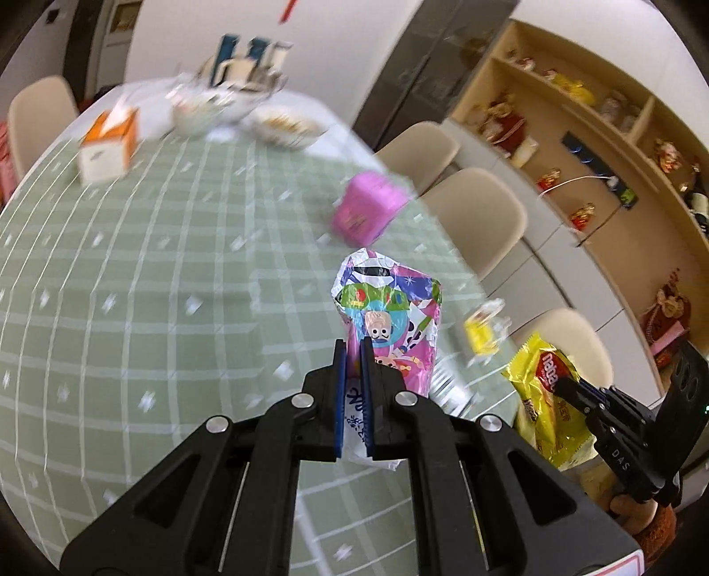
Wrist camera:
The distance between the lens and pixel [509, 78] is 1010 millimetres.
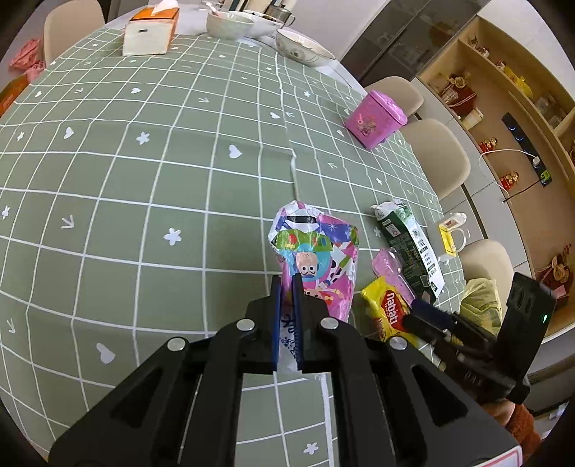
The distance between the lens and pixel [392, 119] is 301 millimetres.
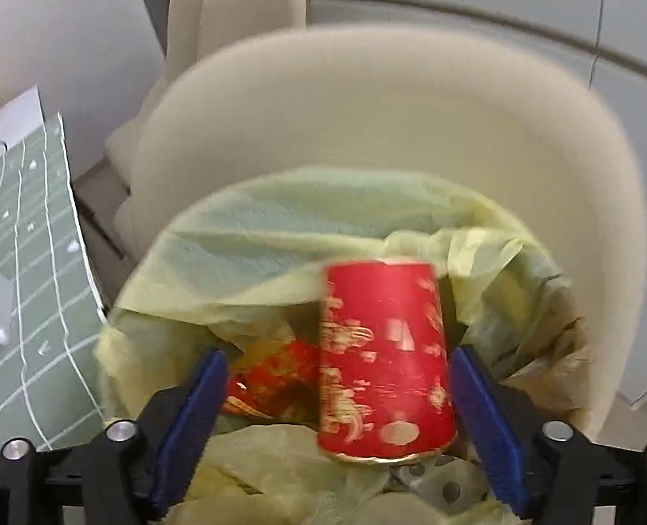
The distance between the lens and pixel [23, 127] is 630 millimetres.
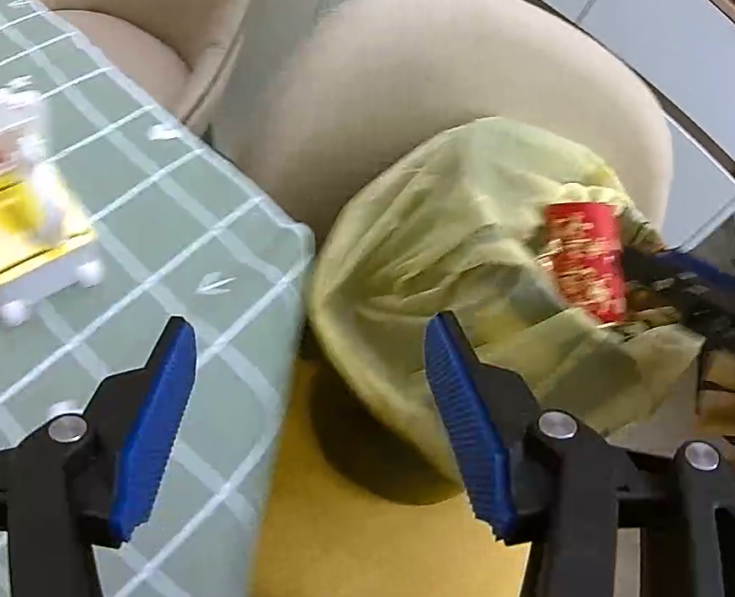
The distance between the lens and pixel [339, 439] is 441 millimetres.
